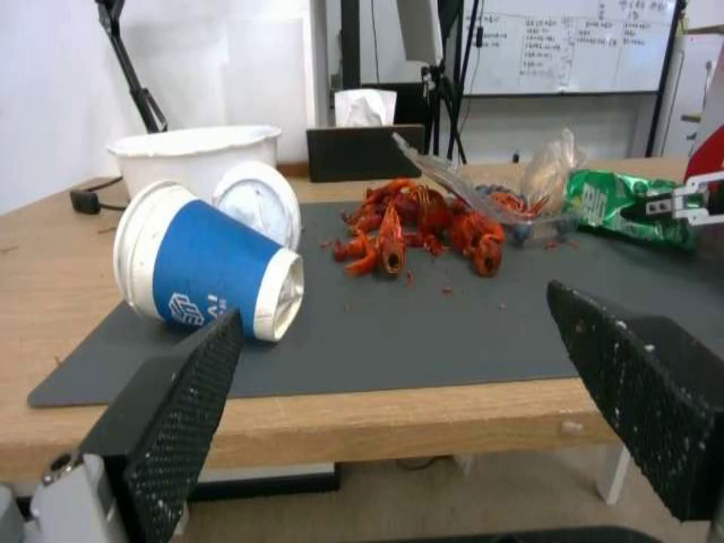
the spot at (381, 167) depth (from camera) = 72.6 cm
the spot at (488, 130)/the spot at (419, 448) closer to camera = the spot at (419, 448)
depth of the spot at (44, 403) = 23.8 cm
